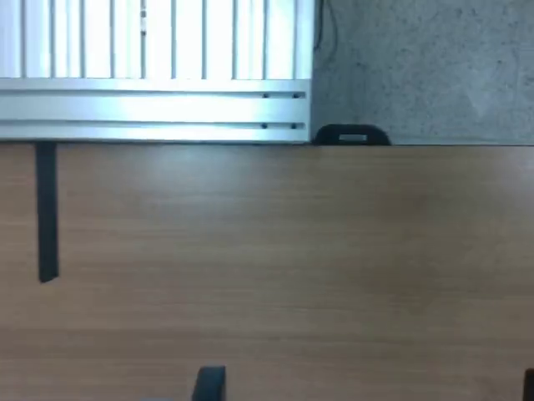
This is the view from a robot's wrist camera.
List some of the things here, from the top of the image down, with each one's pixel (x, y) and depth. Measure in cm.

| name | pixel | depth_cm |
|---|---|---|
| black plastic handle | [330, 134] | 87.6 |
| black tape strip | [45, 152] | 57.3 |

